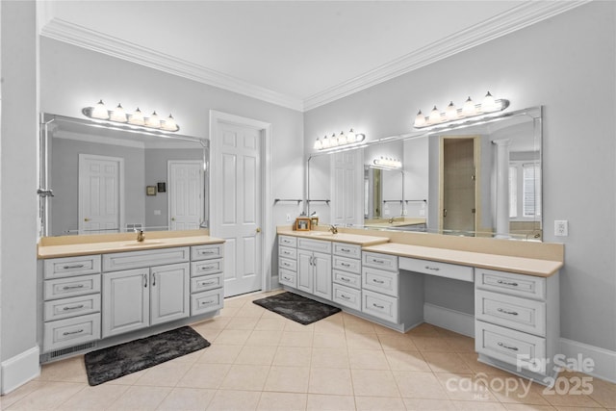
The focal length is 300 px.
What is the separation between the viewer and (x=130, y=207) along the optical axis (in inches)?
120

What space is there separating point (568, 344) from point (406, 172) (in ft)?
6.41

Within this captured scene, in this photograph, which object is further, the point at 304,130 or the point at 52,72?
the point at 304,130

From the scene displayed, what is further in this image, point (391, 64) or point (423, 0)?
point (391, 64)

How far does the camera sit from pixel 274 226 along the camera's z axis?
4.27 m

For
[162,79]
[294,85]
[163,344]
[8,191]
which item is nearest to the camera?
[8,191]

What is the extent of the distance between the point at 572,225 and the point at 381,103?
2177mm

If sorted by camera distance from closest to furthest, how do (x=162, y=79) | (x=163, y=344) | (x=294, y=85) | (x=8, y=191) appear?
1. (x=8, y=191)
2. (x=163, y=344)
3. (x=162, y=79)
4. (x=294, y=85)

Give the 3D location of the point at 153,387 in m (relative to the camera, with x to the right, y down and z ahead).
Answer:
(-1.03, 1.21, 1.97)

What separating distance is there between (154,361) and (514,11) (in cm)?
395

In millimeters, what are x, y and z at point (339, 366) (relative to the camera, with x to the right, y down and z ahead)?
(235, 1209, 2234)

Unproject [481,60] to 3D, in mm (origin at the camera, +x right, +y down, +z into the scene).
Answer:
(1560, -1305, 2668)

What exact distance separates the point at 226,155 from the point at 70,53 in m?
1.73

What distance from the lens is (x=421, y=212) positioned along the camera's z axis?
10.3ft

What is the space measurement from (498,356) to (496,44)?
8.26 ft

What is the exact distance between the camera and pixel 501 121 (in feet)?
8.39

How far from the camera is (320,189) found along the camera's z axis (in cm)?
434

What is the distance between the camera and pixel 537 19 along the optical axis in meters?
2.32

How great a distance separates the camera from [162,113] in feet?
10.7

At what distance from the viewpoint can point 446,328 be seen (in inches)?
115

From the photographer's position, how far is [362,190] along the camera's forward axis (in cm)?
375

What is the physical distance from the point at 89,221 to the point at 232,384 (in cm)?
206

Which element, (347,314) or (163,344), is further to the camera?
(347,314)
